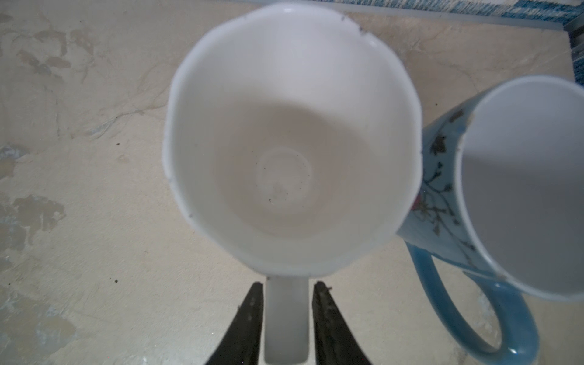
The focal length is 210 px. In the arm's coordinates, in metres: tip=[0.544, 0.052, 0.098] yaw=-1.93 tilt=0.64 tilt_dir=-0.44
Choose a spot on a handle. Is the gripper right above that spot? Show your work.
Handle: pixel (293, 307)
Where the gripper would land: (286, 297)
Gap right in the image ≈ 0.000 m
Gap up in the image ≈ 0.004 m
Image right, in the arm's axes = (cos(yaw), sin(yaw)) = (cos(-1.93), sin(-1.93)) = (-0.352, -0.936)
Image up, in the arm's axes = (-sin(yaw), cos(yaw)) = (0.936, -0.352)
Move = gap right × image right + gap up × image up = 0.000 × (-0.352, -0.936) + 0.004 × (0.936, -0.352) = (0.004, -0.001) m
Goal = tip + move = (0.544, 0.052) + (0.004, -0.001) = (0.548, 0.051) m
Length of the move = √(0.004² + (-0.001)²) = 0.004 m
Lined up (within 0.02 m)? 0.004 < 0.02, so yes
